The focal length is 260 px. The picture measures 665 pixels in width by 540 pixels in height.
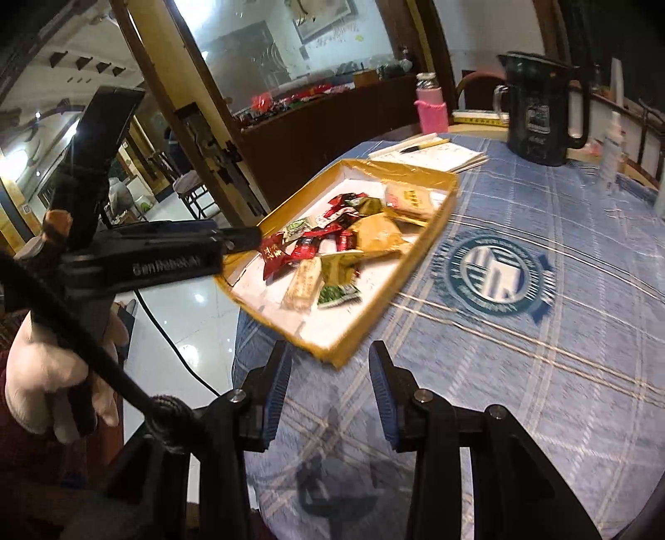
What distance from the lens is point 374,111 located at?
3.999 ft

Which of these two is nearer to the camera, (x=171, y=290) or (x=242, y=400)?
(x=242, y=400)

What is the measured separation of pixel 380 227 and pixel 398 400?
0.248 meters

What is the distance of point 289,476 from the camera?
0.171 metres

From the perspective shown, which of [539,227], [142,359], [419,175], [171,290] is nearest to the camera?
[539,227]

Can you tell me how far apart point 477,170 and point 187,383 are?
5.140 ft

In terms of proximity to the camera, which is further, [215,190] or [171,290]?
[171,290]

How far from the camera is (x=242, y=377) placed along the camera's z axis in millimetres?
252

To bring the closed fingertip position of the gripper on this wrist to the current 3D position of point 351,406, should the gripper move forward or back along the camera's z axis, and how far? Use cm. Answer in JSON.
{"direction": "forward", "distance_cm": 7.3}

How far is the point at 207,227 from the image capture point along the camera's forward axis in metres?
0.190

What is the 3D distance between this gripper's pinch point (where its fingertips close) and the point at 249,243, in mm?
90

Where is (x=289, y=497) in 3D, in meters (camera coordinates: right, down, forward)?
(-0.034, 0.183, 0.158)

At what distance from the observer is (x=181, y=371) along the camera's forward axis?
127.8 cm

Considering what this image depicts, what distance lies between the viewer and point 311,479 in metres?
0.165

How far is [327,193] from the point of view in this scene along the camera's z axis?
1.444 ft

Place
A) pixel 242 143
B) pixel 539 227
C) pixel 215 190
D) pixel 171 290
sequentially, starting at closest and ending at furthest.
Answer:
pixel 539 227 → pixel 242 143 → pixel 215 190 → pixel 171 290

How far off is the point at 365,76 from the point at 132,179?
4561 mm

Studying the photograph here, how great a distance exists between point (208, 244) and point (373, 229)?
22.1 cm

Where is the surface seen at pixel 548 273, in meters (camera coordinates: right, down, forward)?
(0.251, -0.009, 0.215)

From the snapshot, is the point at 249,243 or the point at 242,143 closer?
the point at 249,243

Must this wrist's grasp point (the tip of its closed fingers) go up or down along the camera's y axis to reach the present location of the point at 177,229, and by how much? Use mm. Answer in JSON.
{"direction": "up", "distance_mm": 76}

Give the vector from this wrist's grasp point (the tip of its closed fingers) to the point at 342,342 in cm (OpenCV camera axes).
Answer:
(1.0, 1.5, 8.1)

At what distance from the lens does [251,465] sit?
184 mm

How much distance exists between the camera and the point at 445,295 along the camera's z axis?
0.804 ft

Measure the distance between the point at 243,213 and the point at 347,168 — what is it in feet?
3.466

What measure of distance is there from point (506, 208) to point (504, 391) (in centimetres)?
26.2

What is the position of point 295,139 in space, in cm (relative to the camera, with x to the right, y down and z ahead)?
(-17.8, -72.9, 117.2)
